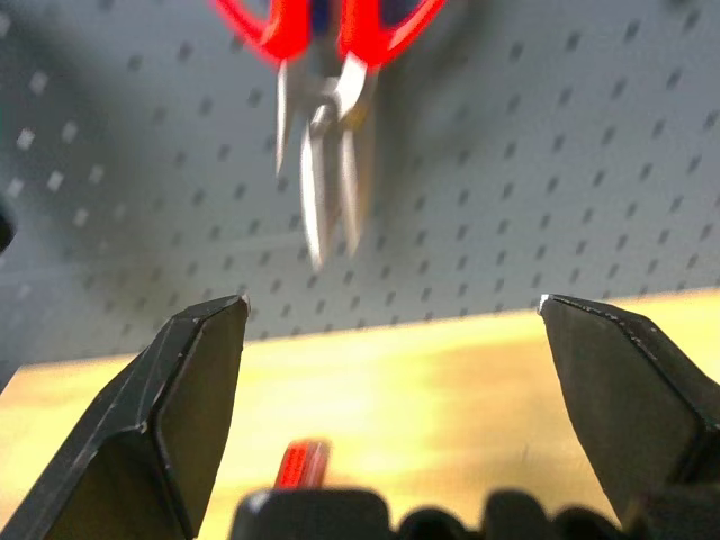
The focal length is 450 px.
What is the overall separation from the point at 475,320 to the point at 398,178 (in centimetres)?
12.1

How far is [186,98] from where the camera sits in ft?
0.694

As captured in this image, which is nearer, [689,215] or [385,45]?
[385,45]

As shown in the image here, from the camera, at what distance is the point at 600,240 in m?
0.259

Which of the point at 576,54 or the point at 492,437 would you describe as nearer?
the point at 576,54

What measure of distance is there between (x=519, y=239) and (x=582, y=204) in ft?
0.127

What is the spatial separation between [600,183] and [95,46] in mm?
256

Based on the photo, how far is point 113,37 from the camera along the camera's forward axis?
195 millimetres

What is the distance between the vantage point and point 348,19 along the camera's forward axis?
5.24 inches

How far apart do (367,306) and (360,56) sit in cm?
19.5

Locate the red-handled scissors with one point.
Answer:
[321,66]

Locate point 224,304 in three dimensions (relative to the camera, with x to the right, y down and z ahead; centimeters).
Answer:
(-2.8, 0.7, 9.4)

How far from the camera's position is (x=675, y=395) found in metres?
0.064

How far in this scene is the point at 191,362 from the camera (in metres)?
0.072

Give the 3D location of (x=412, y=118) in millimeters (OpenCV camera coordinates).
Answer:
(26, -74, 214)

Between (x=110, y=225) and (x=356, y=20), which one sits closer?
(x=356, y=20)

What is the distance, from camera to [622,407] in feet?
0.249

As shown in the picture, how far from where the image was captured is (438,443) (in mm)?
254
